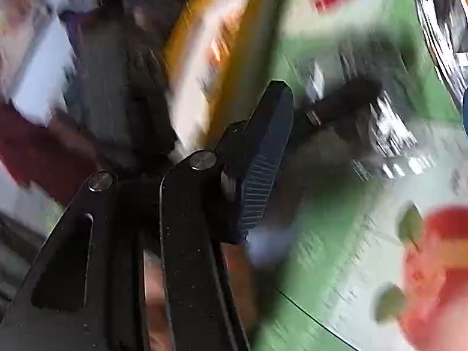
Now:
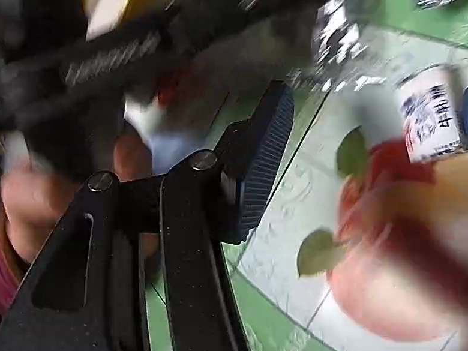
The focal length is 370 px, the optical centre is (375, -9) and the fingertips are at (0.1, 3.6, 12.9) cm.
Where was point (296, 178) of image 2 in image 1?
[366, 247]
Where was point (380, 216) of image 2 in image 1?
[435, 269]
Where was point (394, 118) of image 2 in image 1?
[439, 191]
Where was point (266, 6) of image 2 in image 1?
[326, 114]
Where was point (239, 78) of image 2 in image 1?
[312, 176]
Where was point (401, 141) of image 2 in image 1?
[446, 209]
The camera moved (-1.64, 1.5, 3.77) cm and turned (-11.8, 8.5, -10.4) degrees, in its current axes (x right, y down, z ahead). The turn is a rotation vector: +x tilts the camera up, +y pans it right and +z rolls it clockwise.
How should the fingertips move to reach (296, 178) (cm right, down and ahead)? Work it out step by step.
In image 1: (366, 247)
Lens distortion: too large to triangulate
Depth ≈ 14.4 cm
Right of the camera ≈ -3.5 cm
Down from the camera ≈ 8.1 cm
Offset = (right, down, depth) - fingertips = (-3.5, 8.1, 14.4) - (0.1, 3.6, 12.9) = (-3.6, 4.5, 1.5) cm
Between the fingers? no
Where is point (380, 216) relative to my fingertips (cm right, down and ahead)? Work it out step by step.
In image 1: (435, 269)
Lens distortion: too large to triangulate
Depth ≈ 12.1 cm
Right of the camera ≈ 0.2 cm
Down from the camera ≈ 8.5 cm
Offset = (right, down, depth) - fingertips = (0.2, 8.5, 12.1) - (0.1, 3.6, 12.9) = (0.1, 4.9, -0.8) cm
Between the fingers? no
